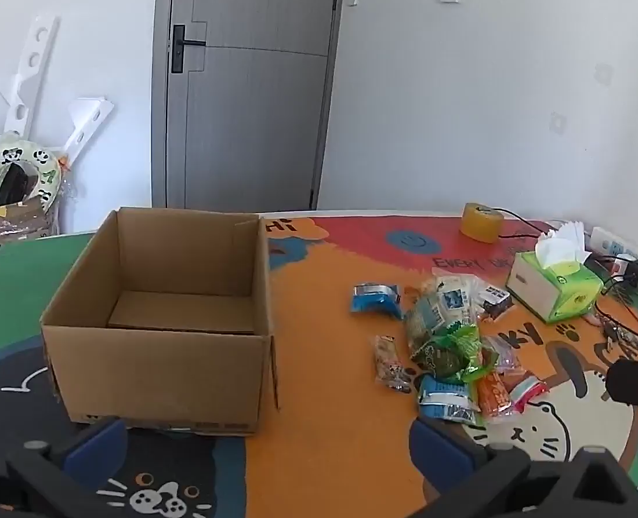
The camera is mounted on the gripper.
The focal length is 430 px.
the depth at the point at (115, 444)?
110 mm.
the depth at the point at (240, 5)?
1729 mm.
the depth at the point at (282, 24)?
1849 mm.
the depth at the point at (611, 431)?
357 mm.
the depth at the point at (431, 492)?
278 mm.
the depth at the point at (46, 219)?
1497 mm.
